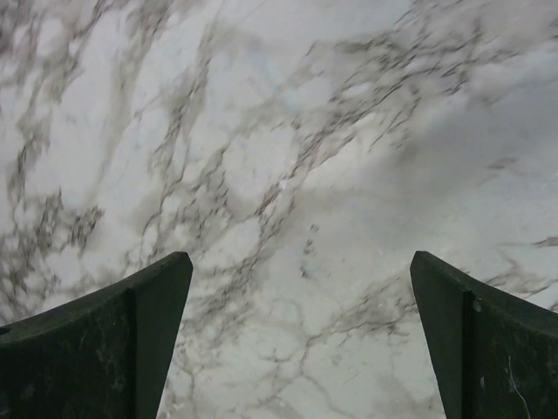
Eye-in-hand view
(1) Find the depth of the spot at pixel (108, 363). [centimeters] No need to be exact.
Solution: 9
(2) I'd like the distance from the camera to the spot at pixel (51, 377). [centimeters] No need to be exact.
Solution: 8
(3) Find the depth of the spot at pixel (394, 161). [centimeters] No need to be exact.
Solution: 22
